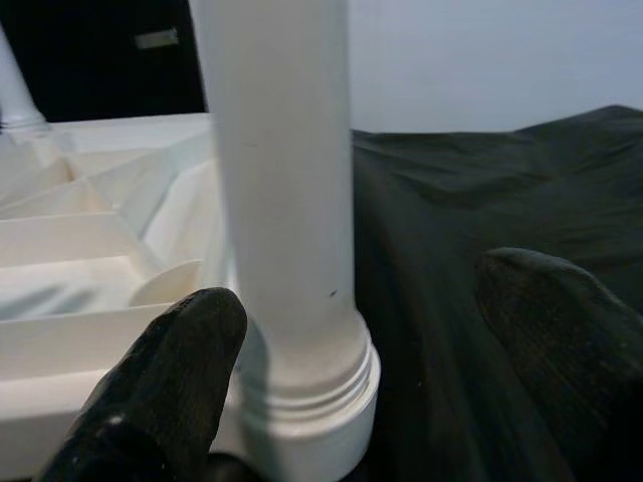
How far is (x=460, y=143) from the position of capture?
475 millimetres

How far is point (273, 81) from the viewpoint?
0.298 feet

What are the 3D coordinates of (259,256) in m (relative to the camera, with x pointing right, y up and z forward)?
(-0.017, -0.005, 0.112)

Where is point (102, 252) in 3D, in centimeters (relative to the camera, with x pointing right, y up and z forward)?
(-13.8, -0.9, 25.5)

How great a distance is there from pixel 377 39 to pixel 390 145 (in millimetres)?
194

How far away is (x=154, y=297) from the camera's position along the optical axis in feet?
0.649

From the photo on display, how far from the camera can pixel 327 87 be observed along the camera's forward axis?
92 millimetres

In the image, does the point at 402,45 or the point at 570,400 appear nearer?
the point at 570,400

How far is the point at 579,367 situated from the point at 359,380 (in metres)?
0.074

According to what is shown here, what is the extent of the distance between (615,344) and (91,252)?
10.69 inches

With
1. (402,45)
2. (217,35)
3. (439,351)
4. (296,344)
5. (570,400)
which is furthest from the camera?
(402,45)

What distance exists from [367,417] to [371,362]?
17 mm

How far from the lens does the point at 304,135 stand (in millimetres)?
96

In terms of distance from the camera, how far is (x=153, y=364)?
0.212 feet

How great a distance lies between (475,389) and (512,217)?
0.605ft

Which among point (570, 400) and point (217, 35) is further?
point (217, 35)

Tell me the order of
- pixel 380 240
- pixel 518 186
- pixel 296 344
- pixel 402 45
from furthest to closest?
pixel 402 45
pixel 518 186
pixel 380 240
pixel 296 344

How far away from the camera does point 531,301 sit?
0.079 metres

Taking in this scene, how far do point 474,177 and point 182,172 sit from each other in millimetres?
281

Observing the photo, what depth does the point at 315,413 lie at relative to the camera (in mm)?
121

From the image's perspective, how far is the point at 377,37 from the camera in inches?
22.32

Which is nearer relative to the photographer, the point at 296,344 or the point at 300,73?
the point at 300,73

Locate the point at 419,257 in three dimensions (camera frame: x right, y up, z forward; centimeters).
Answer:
(5.8, -1.2, 24.8)
